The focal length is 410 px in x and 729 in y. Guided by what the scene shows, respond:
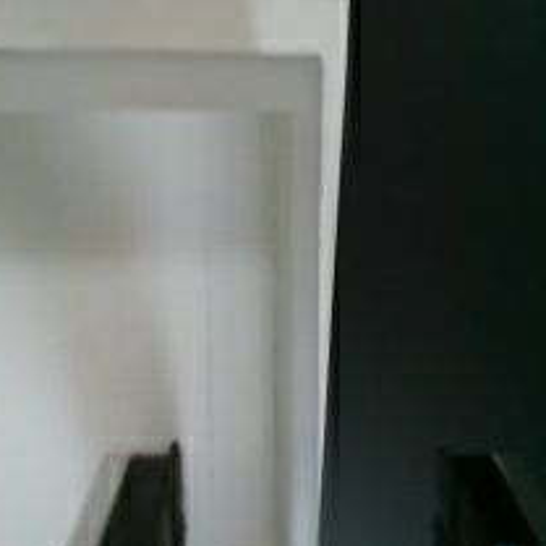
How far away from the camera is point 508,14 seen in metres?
0.174

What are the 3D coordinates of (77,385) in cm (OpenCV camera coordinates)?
(-8.0, 2.6, 17.2)

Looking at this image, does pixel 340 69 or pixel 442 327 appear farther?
pixel 442 327

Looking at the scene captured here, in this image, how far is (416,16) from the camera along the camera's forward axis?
171mm

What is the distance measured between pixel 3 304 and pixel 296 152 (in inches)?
4.71

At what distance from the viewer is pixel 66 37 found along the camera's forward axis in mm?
136

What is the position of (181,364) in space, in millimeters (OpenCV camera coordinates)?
(-38, 22, 175)

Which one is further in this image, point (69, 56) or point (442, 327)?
point (442, 327)

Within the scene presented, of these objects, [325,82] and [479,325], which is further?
[479,325]

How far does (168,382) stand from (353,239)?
87 mm

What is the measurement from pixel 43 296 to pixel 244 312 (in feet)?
0.260

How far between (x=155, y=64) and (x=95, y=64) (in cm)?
1.9

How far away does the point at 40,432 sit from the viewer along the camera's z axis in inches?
6.80

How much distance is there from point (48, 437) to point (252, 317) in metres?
0.088

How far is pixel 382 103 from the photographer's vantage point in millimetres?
175

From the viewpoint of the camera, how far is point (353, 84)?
0.171m

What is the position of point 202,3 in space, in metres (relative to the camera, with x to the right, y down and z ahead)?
(-0.024, -0.051, 0.139)

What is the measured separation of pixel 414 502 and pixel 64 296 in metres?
0.164

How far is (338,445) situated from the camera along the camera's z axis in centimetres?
19.0

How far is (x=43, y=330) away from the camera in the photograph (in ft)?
0.550

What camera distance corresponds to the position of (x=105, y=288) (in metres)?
0.168
